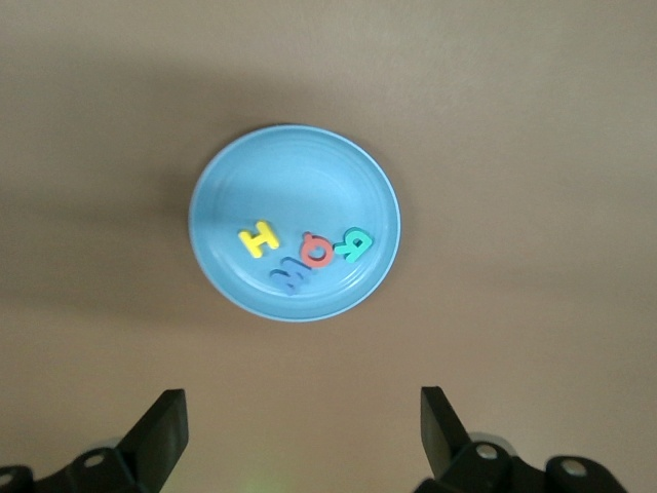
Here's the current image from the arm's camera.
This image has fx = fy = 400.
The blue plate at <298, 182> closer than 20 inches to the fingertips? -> yes
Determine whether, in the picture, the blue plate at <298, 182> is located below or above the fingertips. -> above
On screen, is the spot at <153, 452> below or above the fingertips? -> below
